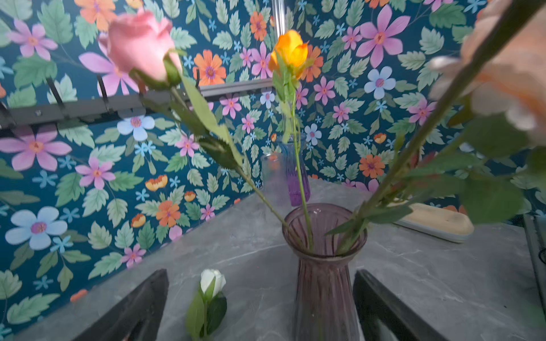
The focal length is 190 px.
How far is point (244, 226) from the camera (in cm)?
61.2
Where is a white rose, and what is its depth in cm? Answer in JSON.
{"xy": [209, 274], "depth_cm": 40.4}
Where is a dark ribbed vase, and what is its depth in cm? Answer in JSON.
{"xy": [325, 314], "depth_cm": 23.5}
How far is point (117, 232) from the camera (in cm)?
52.2
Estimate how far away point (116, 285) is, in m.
0.473
